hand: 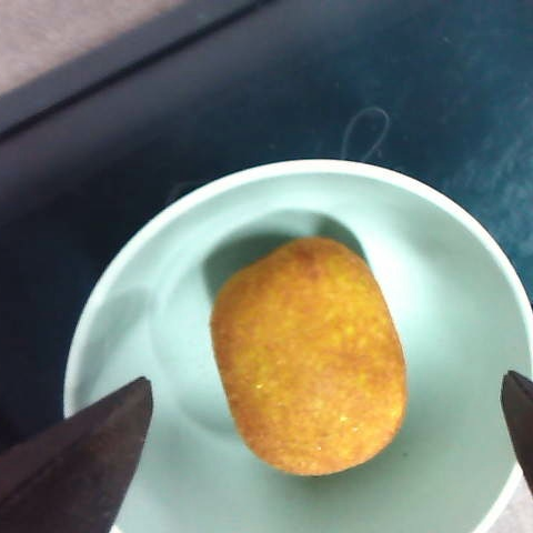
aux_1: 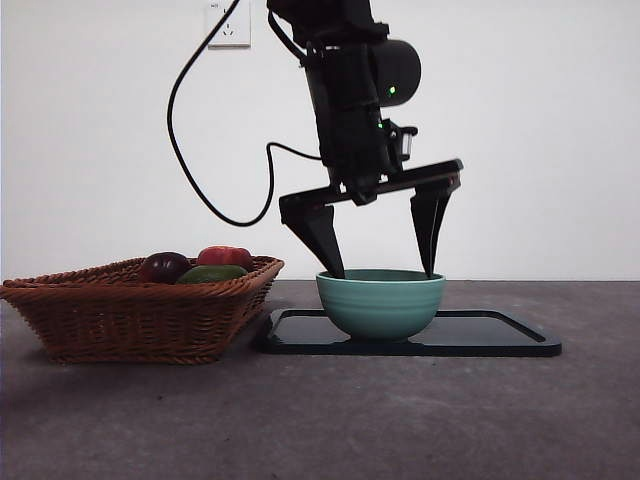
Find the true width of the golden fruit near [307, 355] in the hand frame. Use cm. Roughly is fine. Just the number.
5
